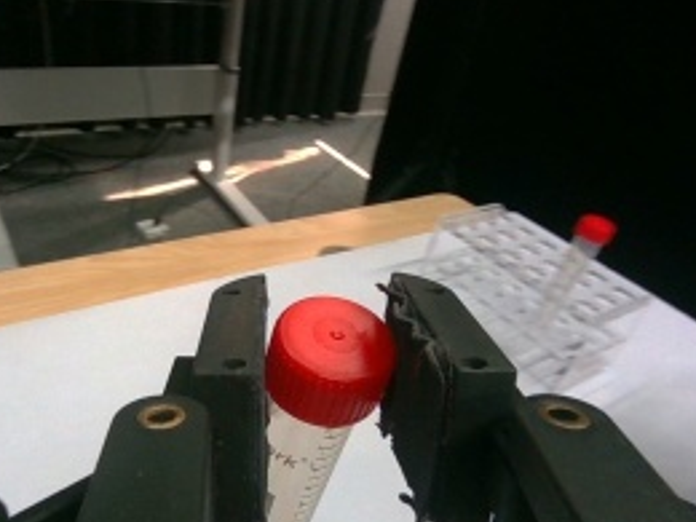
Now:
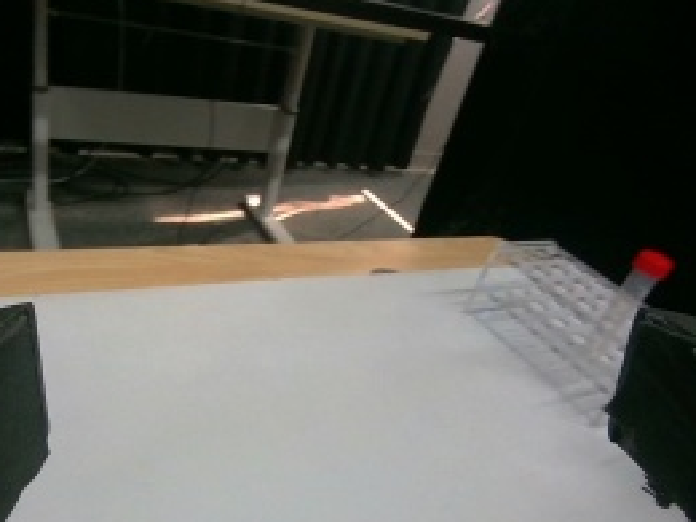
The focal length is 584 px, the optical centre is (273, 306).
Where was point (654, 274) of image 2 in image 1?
[597, 240]
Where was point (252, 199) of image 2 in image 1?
[204, 164]
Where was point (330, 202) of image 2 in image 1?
[284, 157]
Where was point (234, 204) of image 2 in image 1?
[185, 172]
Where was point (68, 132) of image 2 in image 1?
[0, 118]
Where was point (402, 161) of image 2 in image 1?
[352, 106]
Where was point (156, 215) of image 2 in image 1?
[106, 193]
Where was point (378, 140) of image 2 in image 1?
[326, 87]
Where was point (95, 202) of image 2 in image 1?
[40, 187]
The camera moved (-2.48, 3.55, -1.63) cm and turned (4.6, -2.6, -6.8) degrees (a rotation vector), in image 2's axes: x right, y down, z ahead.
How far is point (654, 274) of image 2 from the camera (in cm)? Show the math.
Same point in image 1: (597, 240)
Lens distortion: small
Corrected for the turn = (597, 240) rotated by (-4.6, 2.6, 6.8) degrees = (634, 327)
Shift in y = 327 - 274 = 53 px
Pixels from centre = 327 - 306 = 21 px
Depth = (focal length · move down - pixels from centre · move ahead) / shift = (584 · 3.55 - 21 · (-1.63)) / 53 = (2073.2 - (-34.23)) / 53 = 2107.43 / 53 = 39.8 cm
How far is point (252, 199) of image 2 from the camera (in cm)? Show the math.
Same point in image 1: (204, 164)
Lens distortion: small
Corrected for the turn = (204, 164) rotated by (-4.6, 2.6, 6.8) degrees = (246, 208)
Shift in y = 208 - 199 = 9 px, too small to triangulate
Depth ≈ 213.5 cm
